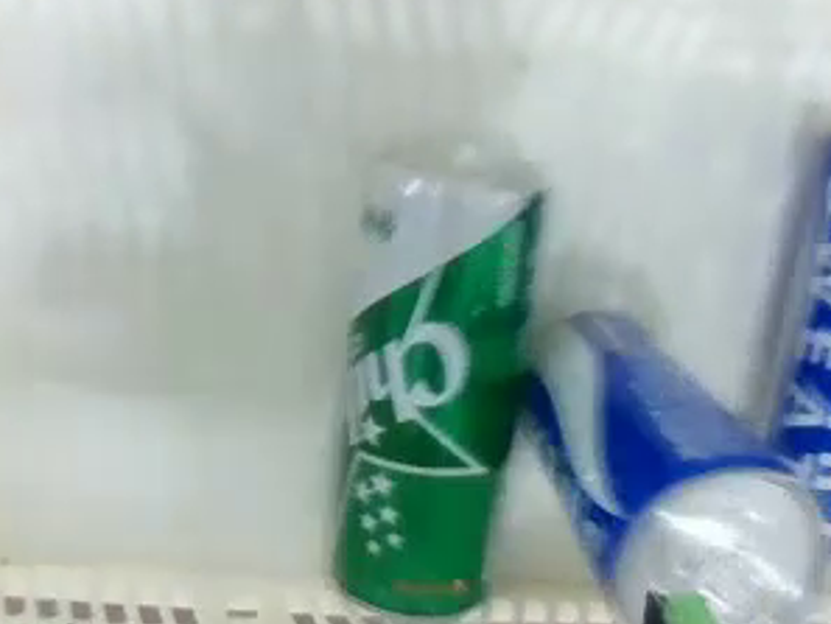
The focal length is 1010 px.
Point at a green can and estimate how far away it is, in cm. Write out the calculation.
Position in the image: (435, 362)
Opposite edges: (344, 384), (519, 403)
Size in pixels = √((519 - 344)² + (403 - 384)²) = 176 px
Physical size ≈ 5.3 cm
Distance from the camera = focal length · physical size / size in pixels = 1010 · 5.3 / 176 = 30.4 cm
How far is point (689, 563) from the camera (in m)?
0.203
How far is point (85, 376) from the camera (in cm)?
32.6
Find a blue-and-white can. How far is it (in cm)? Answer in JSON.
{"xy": [684, 502], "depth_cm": 19.9}
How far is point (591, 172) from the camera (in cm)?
30.4
